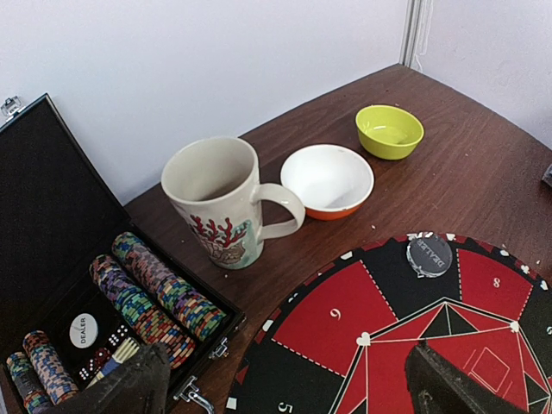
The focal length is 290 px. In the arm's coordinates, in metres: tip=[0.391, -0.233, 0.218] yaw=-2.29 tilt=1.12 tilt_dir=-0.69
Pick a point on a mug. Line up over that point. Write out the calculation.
Mug: at (210, 180)
Where the gripper would land: (300, 397)
Error right in the picture ≈ -0.094 m
Error up in the picture ≈ 0.209 m
Picture right, in the arm's axes = (cos(yaw), sin(yaw)) = (cos(-2.29), sin(-2.29)) = (-0.659, -0.752)
Picture up, in the arm's axes = (-sin(yaw), cos(yaw)) = (0.752, -0.659)
Move = error right × picture right + error up × picture up = -0.094 × (-0.659, -0.752) + 0.209 × (0.752, -0.659) = (0.219, -0.067) m
Target = tip + move = (0.391, -0.233) + (0.219, -0.067) = (0.610, -0.300) m
Length of the move = √(0.219² + (-0.067)²) = 0.229 m
Lined up to begin with (within 0.02 m)? 0.229 ≥ 0.02, so no
